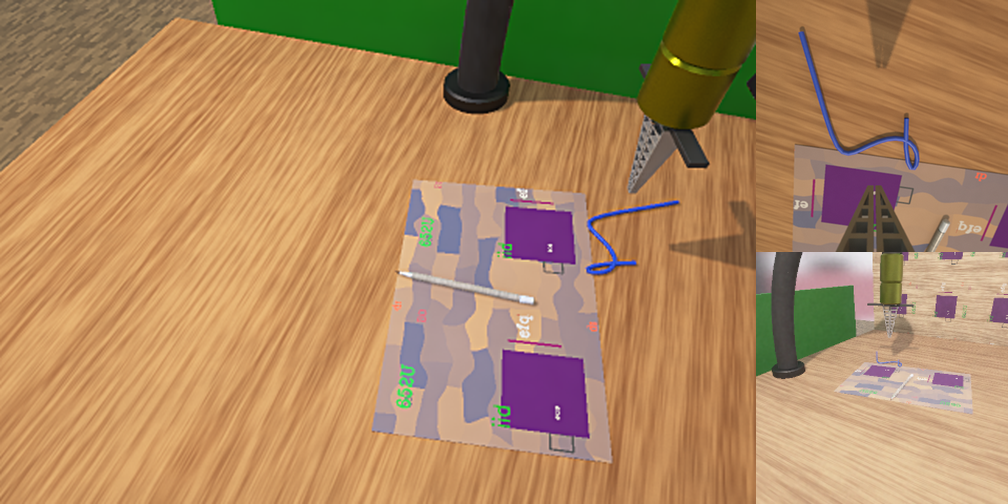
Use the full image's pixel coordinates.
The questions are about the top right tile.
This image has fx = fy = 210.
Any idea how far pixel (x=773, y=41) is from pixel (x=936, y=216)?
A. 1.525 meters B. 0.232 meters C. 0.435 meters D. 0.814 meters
B
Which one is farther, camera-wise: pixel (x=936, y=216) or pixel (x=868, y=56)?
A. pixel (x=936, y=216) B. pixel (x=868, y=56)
A
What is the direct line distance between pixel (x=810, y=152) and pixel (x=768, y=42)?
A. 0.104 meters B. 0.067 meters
A
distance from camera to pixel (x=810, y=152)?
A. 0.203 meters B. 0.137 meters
A
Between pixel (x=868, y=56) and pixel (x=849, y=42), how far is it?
0.019 meters
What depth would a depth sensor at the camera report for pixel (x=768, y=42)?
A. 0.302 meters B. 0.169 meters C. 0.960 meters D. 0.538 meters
B
